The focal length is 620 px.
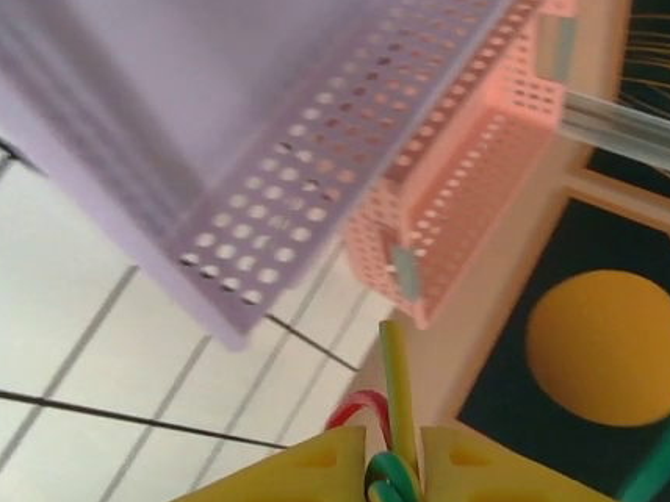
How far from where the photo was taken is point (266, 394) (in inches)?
21.37

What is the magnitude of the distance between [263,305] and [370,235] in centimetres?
17.6

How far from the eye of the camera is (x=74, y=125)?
280mm

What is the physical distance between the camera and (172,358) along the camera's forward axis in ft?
1.354

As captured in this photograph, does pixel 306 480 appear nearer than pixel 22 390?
Yes

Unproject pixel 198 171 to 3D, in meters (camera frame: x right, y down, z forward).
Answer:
(-0.076, -0.045, 0.353)

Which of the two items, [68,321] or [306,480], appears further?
[68,321]

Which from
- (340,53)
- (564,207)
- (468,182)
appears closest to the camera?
(340,53)

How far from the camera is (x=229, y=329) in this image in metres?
0.295

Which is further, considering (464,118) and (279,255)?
(464,118)

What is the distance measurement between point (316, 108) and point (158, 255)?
182 mm

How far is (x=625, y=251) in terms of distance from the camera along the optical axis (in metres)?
0.710

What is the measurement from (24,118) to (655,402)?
667mm

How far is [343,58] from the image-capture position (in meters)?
0.404

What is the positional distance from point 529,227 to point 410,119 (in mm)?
440

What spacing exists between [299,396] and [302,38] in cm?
34.7

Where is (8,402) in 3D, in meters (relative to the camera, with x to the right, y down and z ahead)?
(-0.160, 0.075, 0.319)

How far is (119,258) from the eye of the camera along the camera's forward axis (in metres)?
0.339

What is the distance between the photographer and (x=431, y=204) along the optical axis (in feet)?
2.066

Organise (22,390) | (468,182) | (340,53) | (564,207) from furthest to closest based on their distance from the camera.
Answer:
1. (564,207)
2. (468,182)
3. (340,53)
4. (22,390)

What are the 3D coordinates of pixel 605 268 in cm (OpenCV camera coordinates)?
(32.0, 2.0, 71.0)

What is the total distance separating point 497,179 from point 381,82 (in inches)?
11.21

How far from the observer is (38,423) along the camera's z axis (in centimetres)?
34.1
